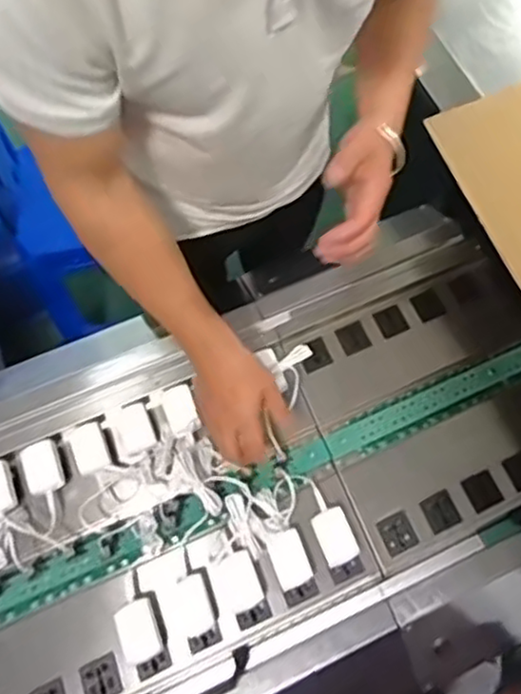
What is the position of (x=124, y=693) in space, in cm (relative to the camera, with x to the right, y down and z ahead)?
(-14.8, 37.9, 83.7)

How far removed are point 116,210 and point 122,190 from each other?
21mm

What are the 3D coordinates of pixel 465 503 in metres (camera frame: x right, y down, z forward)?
(0.257, 0.191, 0.865)

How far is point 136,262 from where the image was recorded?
0.700 meters

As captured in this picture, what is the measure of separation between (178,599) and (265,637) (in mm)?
110

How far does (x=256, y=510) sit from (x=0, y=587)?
314 millimetres

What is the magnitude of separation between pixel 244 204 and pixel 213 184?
50mm

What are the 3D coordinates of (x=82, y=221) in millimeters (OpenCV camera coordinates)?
(-174, -124, 667)

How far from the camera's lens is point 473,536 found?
2.868 feet

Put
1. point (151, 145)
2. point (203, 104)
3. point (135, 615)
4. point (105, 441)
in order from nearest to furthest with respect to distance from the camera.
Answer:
1. point (203, 104)
2. point (151, 145)
3. point (135, 615)
4. point (105, 441)

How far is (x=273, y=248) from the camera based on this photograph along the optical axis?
4.915 ft

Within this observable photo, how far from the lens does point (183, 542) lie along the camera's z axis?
0.885m

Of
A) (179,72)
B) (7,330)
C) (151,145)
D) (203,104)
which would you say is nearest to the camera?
(179,72)

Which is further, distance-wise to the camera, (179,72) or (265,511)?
(265,511)

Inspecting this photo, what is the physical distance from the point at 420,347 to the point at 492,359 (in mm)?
98

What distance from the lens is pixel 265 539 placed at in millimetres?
848

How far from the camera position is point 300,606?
0.849 meters

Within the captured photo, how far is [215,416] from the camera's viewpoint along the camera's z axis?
0.769 m

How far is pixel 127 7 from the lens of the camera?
1.521ft

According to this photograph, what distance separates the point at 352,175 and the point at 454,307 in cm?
38.8

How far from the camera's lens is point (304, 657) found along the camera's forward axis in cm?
84.4

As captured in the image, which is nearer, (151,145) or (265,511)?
(151,145)

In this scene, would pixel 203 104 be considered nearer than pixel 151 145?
Yes
